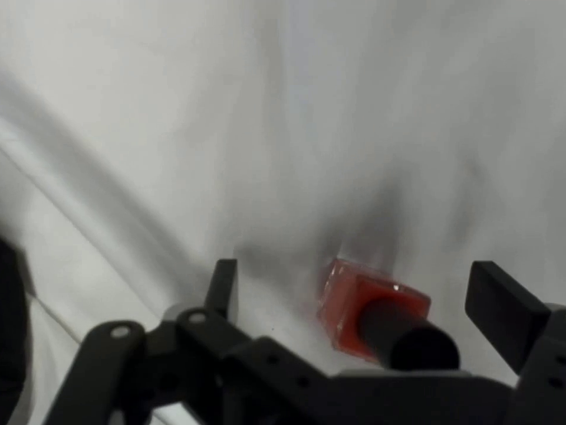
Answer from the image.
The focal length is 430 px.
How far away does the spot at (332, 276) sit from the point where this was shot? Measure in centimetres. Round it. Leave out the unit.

18

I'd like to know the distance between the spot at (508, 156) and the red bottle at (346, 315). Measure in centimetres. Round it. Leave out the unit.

9

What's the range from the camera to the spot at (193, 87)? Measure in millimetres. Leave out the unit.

169

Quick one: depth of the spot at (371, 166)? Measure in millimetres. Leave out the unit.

174

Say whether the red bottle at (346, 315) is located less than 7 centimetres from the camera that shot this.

nope

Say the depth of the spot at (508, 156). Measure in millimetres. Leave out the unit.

171

